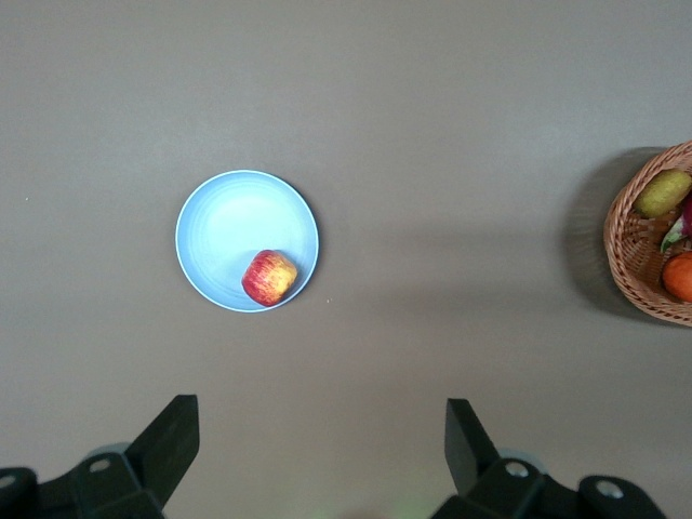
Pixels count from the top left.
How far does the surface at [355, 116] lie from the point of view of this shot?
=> approximately 57.5 cm
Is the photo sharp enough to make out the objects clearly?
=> Yes, the objects are in focus and easy to make out.
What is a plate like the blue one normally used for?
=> Serving or holding food
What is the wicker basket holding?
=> Fruit or vegetable-like items
